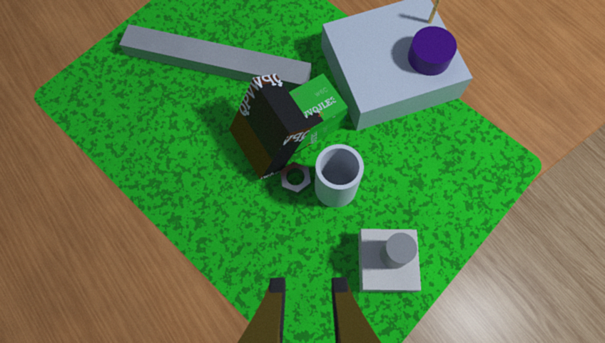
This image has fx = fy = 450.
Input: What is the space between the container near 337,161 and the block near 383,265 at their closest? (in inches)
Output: 1.4
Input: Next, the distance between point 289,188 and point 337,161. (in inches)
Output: 2.4
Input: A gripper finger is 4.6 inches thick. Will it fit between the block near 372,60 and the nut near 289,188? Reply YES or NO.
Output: NO
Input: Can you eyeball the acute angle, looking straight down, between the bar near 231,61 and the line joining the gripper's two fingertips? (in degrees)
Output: 15
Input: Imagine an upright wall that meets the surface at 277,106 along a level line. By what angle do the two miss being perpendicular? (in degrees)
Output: 28
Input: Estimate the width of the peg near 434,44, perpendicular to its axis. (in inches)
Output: 1.9
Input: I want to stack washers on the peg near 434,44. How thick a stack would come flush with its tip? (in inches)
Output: 1.0
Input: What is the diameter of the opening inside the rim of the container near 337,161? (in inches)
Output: 1.6
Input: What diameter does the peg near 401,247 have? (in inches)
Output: 1.2
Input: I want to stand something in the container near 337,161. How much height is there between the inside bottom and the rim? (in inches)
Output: 2.6
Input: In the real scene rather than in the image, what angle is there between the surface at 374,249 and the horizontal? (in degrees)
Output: 0
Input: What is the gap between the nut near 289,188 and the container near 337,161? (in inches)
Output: 0.2
